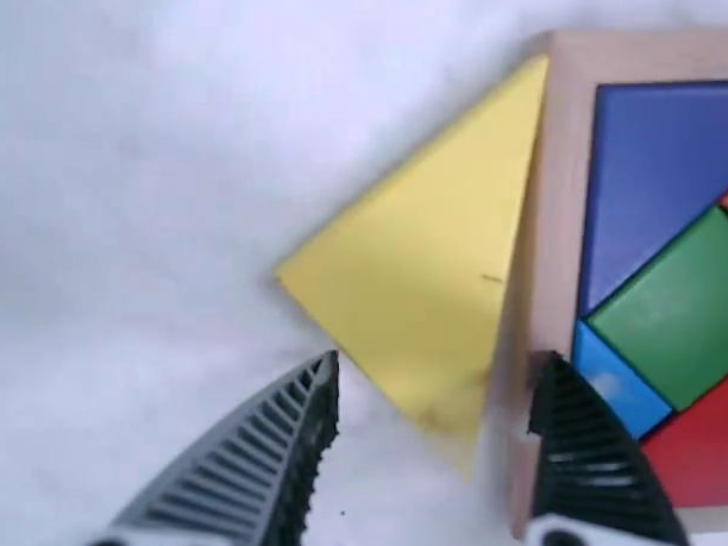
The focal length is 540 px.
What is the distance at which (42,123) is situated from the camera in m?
0.11

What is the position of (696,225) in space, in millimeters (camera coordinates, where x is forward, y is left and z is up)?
(114, -71, 10)

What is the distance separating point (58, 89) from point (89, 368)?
0.202 feet

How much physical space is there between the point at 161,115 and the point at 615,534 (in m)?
0.11

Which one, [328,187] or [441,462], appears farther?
[441,462]

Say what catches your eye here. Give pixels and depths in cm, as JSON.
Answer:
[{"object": "yellow triangle", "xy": [421, 287], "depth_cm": 11.8}]

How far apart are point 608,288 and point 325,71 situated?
0.08 m

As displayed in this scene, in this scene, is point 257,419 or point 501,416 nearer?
point 257,419

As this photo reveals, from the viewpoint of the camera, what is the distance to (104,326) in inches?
4.86

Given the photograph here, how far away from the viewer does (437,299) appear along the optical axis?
11.9cm

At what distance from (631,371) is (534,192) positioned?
50 millimetres

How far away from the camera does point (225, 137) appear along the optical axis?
0.11 m

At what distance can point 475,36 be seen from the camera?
4.26 inches

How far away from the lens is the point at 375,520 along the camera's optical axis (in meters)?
0.14

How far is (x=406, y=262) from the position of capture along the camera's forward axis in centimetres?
11.6

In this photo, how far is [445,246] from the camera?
11.5cm

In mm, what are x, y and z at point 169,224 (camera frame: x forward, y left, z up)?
(117, 42, 11)
